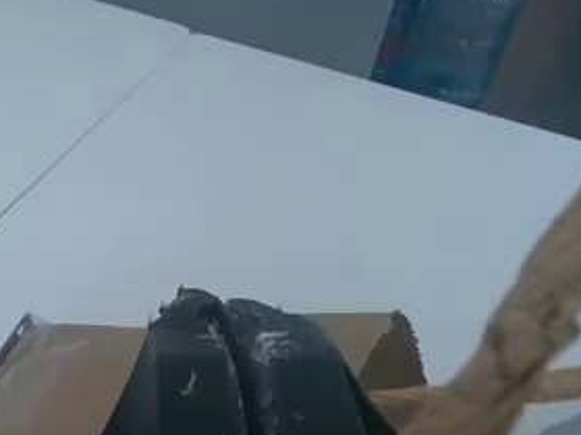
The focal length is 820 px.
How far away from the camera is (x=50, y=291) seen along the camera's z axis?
39.7 centimetres

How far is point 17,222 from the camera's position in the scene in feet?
1.425

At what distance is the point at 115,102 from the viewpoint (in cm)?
56.4

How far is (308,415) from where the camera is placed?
0.224ft

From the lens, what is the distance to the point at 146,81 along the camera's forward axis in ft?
1.953

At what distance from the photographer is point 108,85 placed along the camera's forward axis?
582mm

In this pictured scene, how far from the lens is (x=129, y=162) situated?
1.655 ft

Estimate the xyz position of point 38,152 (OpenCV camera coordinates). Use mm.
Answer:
(-157, -41, 495)

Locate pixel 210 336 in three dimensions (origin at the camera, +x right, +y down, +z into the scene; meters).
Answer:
(-0.008, 0.012, 0.079)

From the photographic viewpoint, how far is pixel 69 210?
45.4 centimetres

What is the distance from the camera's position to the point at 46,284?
40.0 centimetres
